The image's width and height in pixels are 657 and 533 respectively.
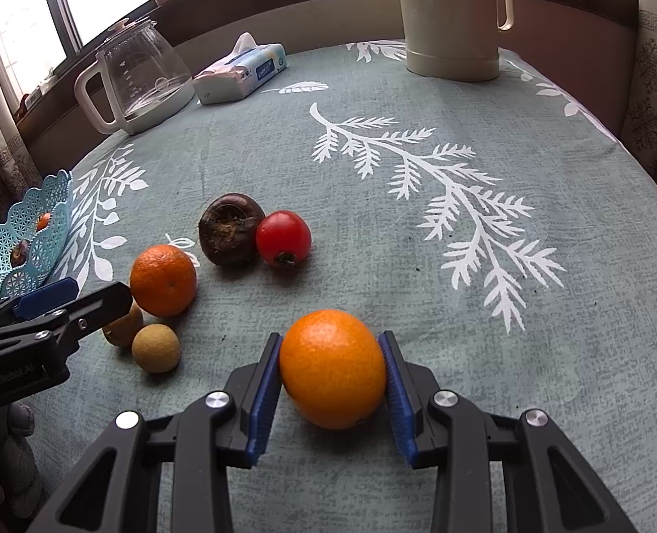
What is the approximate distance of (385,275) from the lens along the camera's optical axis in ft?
0.49

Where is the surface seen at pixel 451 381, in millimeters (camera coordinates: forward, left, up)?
(111, -49, -46)

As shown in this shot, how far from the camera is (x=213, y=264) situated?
0.593ft

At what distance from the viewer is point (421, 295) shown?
0.453 feet

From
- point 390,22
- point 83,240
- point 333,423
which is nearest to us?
point 333,423

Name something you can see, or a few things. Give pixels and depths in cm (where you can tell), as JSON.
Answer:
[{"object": "tomato", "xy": [283, 238], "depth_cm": 15.2}, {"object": "flask", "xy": [453, 5]}, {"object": "orange", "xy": [333, 367], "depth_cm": 9.2}, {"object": "dark fruit", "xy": [230, 235], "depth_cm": 16.5}, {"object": "matt woven-look tablecloth", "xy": [586, 332], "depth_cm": 10.1}]

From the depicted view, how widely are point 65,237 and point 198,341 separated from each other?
245 mm

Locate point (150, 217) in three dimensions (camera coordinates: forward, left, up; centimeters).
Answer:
(23.4, 15.4, 4.2)

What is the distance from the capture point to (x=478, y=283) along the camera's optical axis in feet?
0.44

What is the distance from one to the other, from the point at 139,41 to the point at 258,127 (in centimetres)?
32.7

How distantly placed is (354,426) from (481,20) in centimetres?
39.1

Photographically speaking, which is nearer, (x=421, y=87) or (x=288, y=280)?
(x=288, y=280)

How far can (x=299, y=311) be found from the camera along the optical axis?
0.484ft

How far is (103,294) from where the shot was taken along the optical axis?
126mm

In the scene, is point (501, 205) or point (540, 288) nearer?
point (540, 288)

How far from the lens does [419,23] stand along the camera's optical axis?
0.26 meters

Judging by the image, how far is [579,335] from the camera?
0.10 metres

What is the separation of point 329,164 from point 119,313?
16.8 cm
